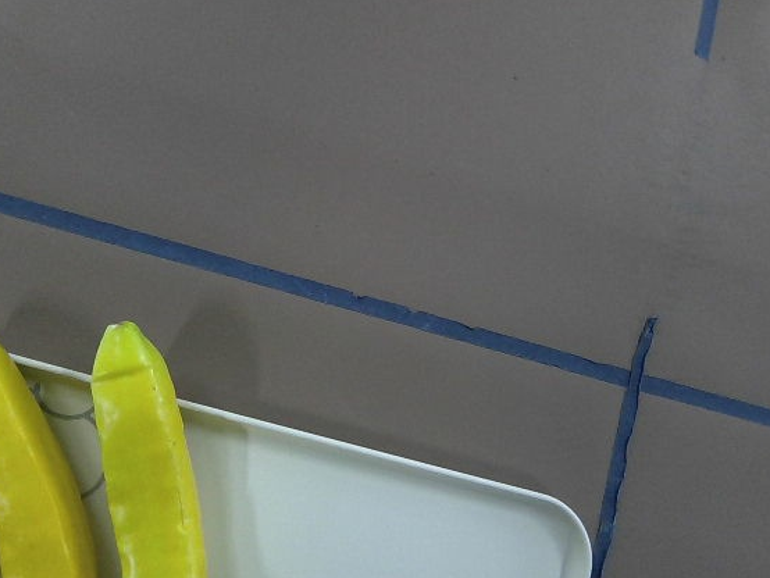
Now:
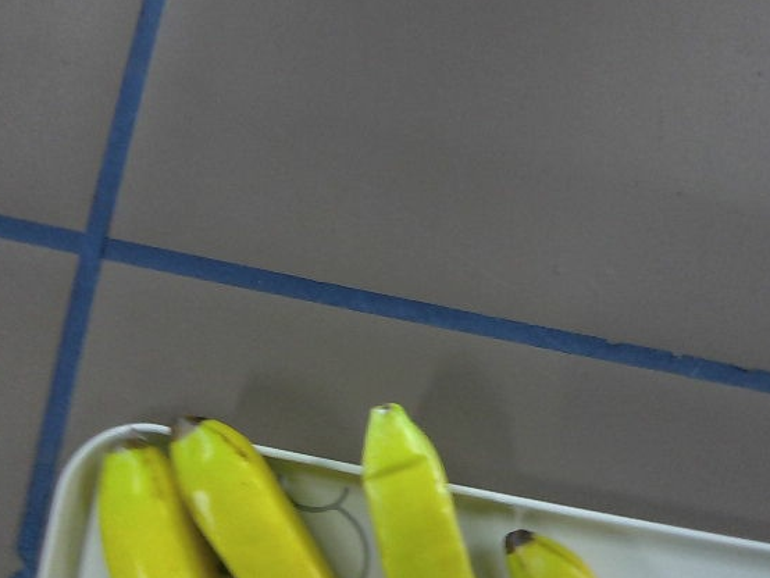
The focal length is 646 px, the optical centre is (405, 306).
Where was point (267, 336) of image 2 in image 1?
[42, 263]
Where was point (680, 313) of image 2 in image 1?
[419, 274]
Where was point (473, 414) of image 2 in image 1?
[224, 346]
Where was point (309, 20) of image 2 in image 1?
out of view
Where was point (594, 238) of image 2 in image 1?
[350, 203]
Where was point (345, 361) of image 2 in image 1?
[112, 291]
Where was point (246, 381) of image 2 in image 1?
[18, 300]
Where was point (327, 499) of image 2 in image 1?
[79, 409]
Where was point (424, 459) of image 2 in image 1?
[146, 368]
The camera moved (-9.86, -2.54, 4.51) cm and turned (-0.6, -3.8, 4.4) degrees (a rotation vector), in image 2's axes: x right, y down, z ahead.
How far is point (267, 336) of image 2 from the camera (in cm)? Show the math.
In image 1: (42, 263)
Lens distortion: small
Corrected for the turn = (42, 263) rotated by (0.6, 3.8, -4.4) degrees = (94, 283)
Parallax in x = 94 - 267 = -173 px
Pixels from centre = 94 - 405 = -311 px
Depth = (focal length * move right - pixels from centre * move ahead) / parallax = (646 * (-9.86) - (-311) * 4.51) / (-173) = (-6369.56 - (-1402.61)) / (-173) = -4966.95 / (-173) = 28.7 cm
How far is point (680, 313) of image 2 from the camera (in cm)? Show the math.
In image 1: (419, 274)
Lens distortion: small
Corrected for the turn = (419, 274) rotated by (0.6, 3.8, -4.4) degrees = (459, 264)
Parallax in x = 459 - 680 = -221 px
Pixels from centre = 459 - 405 = 54 px
Depth = (focal length * move right - pixels from centre * move ahead) / parallax = (646 * (-9.86) - 54 * 4.51) / (-221) = (-6369.56 - 243.54) / (-221) = -6613.1 / (-221) = 29.9 cm
